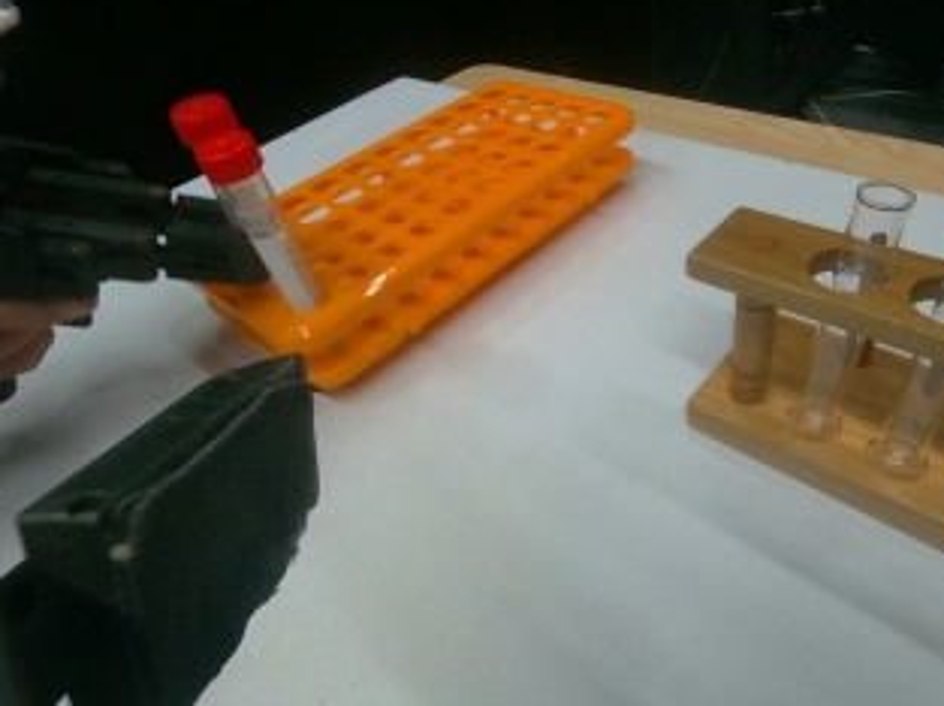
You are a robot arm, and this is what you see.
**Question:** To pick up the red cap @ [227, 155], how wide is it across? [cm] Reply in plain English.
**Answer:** 2.1 centimeters wide.

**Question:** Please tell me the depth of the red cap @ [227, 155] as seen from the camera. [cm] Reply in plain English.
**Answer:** It's 22.8 centimeters away.

